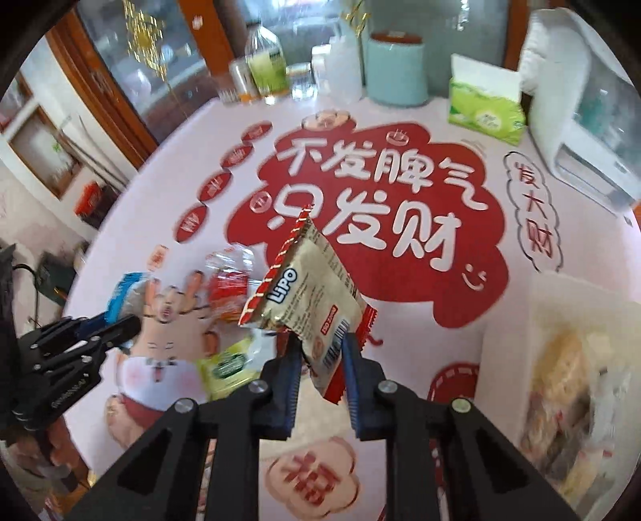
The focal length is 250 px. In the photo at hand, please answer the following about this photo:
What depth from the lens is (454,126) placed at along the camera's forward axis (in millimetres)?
298

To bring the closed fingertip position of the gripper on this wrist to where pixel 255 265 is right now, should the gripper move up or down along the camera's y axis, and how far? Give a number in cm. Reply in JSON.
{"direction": "up", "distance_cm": 4.7}

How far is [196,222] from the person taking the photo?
0.293m

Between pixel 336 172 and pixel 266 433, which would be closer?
pixel 266 433

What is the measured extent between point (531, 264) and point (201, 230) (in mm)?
396

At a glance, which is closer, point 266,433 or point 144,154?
point 266,433

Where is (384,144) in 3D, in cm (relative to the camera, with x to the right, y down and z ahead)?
(8.8, -18.0, 29.5)

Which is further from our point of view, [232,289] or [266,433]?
[232,289]

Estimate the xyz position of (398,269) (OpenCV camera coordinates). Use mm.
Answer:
(72, -5, 219)

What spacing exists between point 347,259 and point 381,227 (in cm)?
5.0

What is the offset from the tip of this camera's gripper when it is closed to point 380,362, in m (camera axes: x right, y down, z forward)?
(0.048, 0.036, 0.060)

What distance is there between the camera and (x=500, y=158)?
25.8cm

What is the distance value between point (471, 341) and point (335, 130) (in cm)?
33.3

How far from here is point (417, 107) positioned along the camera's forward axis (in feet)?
1.083

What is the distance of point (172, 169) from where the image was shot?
37.5cm

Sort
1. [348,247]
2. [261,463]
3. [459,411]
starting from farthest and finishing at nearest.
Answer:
[348,247]
[261,463]
[459,411]

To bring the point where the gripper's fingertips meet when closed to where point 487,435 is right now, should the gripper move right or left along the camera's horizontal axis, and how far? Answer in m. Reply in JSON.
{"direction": "right", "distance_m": 0.047}

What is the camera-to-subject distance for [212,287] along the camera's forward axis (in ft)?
0.683

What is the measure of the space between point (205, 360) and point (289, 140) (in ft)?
1.047

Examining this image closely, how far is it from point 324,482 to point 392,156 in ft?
1.198

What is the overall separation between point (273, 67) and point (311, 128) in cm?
18.6

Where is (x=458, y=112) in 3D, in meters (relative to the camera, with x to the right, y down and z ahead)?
(0.214, -0.253, 0.272)

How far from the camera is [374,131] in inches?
12.25

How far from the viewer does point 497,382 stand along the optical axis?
0.508ft

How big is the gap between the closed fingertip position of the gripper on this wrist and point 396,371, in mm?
92

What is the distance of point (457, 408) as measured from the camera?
6.0 cm

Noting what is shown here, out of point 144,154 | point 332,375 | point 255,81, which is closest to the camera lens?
point 332,375
